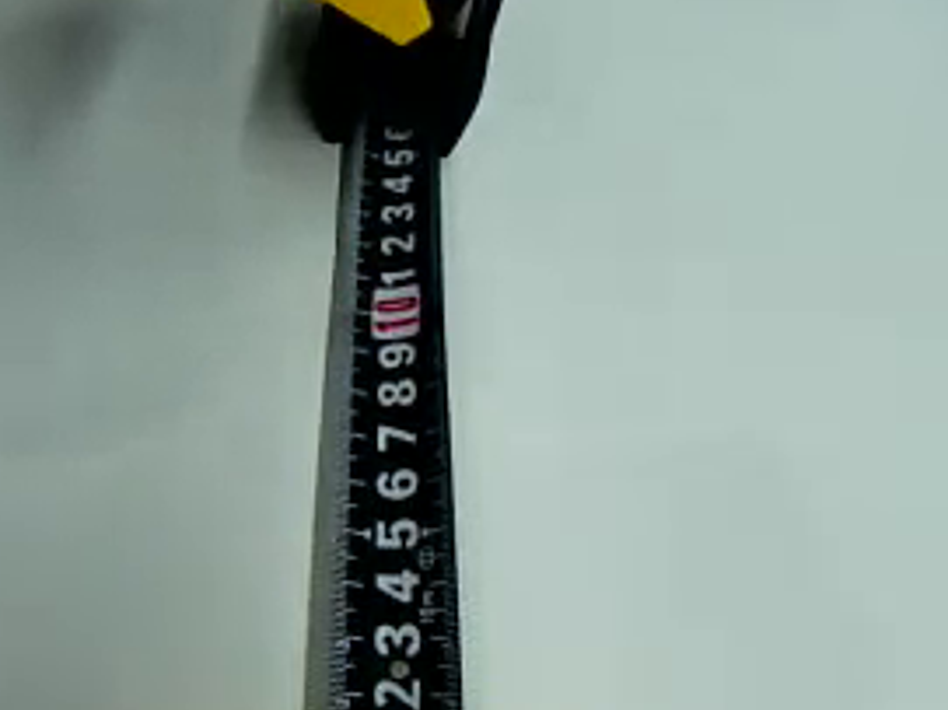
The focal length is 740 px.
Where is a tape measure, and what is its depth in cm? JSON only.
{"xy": [397, 596], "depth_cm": 12.6}
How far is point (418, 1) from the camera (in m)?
0.143
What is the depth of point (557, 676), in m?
0.138
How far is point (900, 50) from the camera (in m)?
0.304
